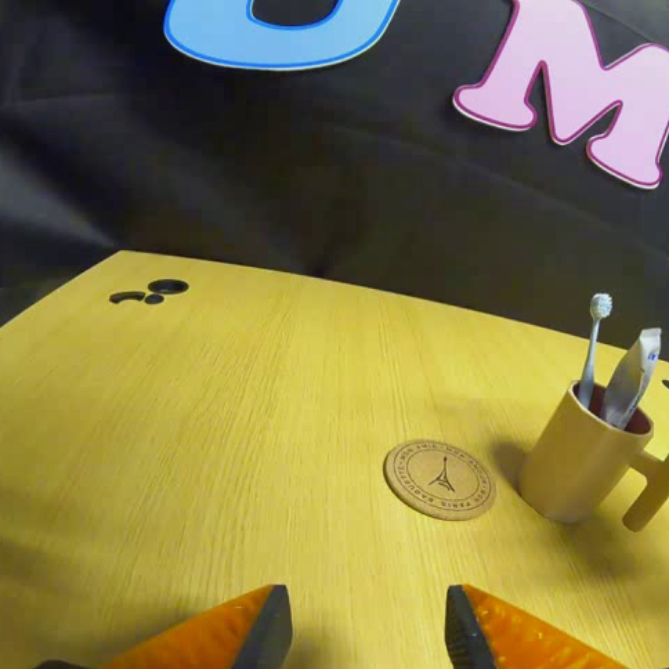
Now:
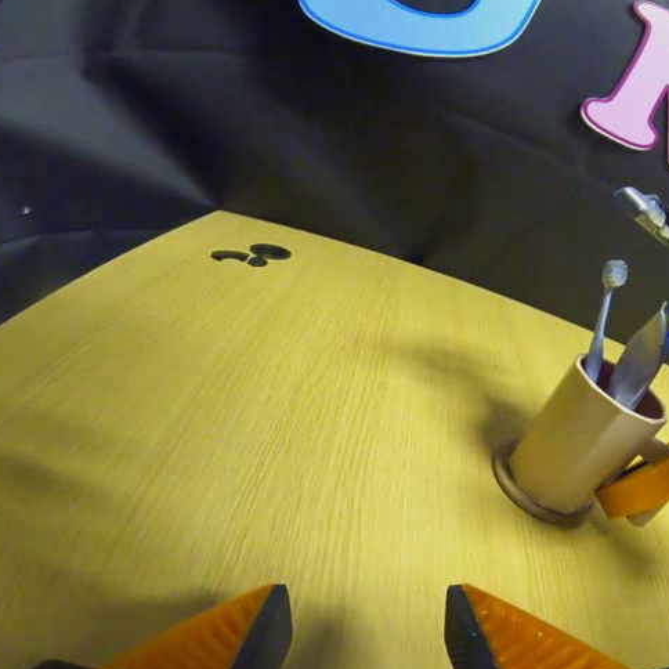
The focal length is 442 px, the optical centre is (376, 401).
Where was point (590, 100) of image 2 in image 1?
[461, 88]
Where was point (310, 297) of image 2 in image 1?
[208, 328]
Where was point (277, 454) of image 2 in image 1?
[169, 483]
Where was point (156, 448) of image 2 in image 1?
[62, 490]
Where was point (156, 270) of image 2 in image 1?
[60, 319]
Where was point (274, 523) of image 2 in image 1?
[168, 548]
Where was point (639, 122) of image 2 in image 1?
[515, 103]
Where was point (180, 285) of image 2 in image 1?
[89, 330]
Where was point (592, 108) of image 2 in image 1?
[464, 96]
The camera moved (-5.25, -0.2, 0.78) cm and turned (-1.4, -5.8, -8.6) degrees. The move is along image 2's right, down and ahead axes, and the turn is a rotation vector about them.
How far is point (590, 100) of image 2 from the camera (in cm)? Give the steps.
Same point in image 1: (461, 88)
Lens distortion: too large to triangulate
Depth ≈ 38.8 cm
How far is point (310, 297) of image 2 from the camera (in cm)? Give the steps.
Same point in image 1: (208, 328)
Lens distortion: too large to triangulate
Depth ≈ 45.5 cm
